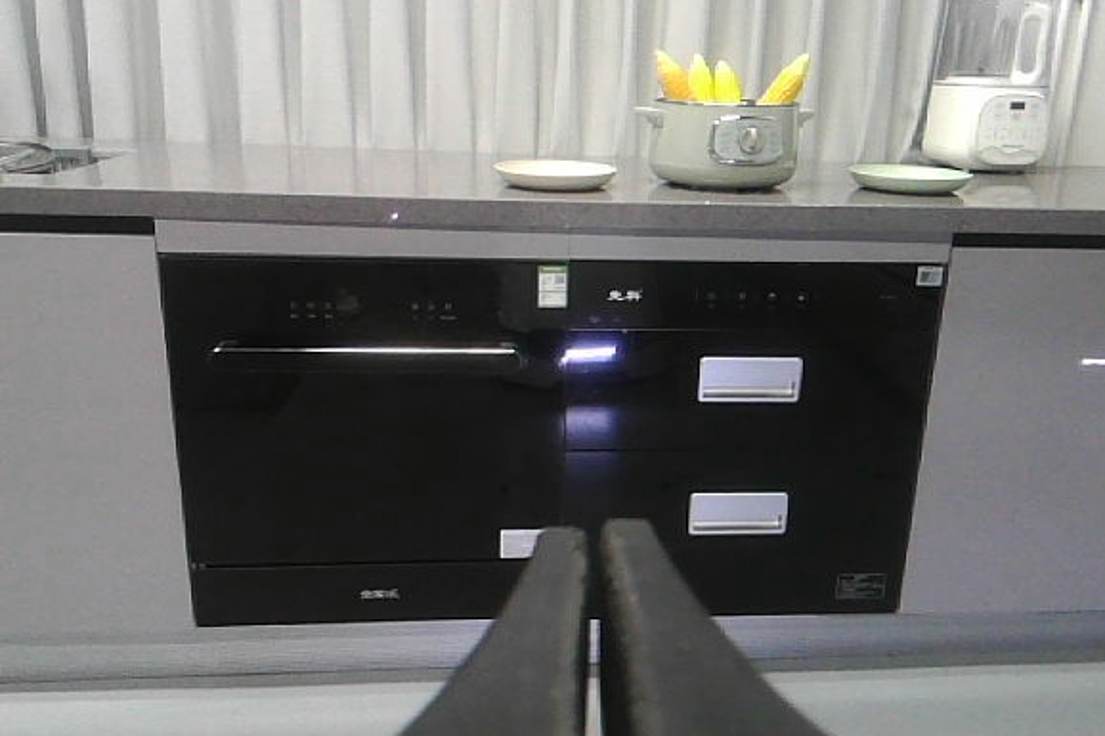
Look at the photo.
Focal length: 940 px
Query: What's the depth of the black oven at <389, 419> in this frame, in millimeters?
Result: I'd say 1437 millimeters.
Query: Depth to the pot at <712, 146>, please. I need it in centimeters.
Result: Looks like 145.2 centimeters.
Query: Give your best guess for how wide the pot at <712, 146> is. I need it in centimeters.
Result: Approximately 12.6 centimeters.
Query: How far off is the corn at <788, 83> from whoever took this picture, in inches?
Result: The camera is 59.3 inches from the corn at <788, 83>.
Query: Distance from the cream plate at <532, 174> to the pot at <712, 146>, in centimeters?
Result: Somewhere around 27.9 centimeters.
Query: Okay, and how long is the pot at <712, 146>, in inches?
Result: Estimated 9.0 inches.
